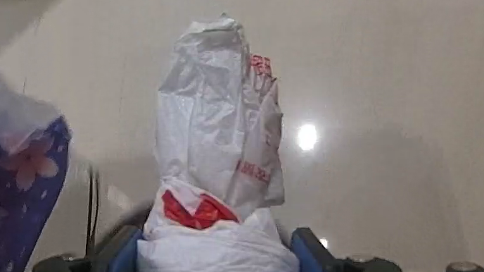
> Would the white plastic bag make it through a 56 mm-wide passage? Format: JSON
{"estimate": true}
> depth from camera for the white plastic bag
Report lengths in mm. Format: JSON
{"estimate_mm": 139}
